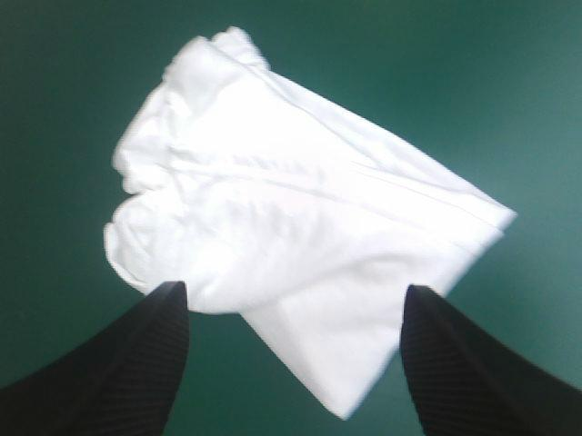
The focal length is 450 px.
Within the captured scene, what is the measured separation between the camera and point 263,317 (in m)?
0.29

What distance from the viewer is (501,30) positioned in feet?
0.85

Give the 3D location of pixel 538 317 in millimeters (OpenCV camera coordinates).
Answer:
(129, 63, 236)

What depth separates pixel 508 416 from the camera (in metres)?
0.07

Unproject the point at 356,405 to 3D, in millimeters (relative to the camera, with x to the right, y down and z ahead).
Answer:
(39, 123, 265)

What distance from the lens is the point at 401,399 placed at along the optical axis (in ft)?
0.85

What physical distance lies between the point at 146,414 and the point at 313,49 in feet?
0.87

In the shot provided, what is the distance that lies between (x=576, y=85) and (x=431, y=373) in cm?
21.0

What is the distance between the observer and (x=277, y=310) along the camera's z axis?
0.945ft

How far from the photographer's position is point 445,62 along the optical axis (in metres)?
0.27

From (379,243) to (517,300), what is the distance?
78mm

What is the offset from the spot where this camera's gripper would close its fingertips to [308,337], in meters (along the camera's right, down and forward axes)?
(0.010, 0.054, 0.154)

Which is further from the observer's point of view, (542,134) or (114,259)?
(114,259)

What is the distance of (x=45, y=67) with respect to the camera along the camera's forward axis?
0.42 metres

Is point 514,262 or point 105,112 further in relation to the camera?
point 105,112

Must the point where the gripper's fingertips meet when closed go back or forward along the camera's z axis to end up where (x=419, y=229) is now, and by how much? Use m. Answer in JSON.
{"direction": "forward", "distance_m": 0.139}

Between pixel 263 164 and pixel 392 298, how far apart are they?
0.394 feet

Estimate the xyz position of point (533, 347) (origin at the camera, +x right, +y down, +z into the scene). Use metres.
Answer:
(0.126, 0.079, 0.236)

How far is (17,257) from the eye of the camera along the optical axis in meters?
0.40

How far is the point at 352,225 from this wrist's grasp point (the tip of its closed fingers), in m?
0.16

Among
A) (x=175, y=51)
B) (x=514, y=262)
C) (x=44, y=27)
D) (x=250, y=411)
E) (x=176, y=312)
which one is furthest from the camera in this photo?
(x=44, y=27)

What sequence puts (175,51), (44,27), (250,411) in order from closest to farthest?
(250,411), (175,51), (44,27)

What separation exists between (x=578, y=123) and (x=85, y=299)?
361mm

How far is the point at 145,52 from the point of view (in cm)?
37.3

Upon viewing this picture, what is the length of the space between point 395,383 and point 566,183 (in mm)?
145

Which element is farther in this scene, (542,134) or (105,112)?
(105,112)

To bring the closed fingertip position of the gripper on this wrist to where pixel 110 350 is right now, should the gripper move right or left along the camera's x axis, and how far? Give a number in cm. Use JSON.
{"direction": "left", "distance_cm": 3.5}
